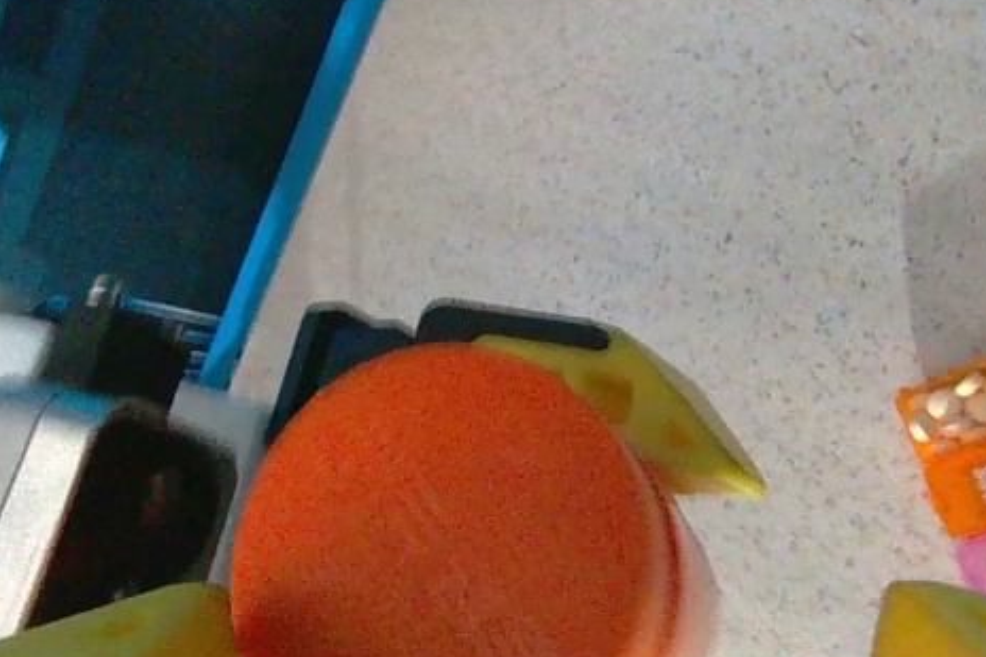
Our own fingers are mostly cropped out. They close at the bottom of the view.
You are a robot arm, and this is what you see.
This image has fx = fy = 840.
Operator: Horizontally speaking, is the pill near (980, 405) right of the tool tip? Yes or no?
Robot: Yes.
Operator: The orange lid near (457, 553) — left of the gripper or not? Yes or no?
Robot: Yes.
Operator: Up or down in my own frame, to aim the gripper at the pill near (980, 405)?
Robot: Down.
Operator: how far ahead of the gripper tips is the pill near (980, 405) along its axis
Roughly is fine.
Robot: Around 18 cm.
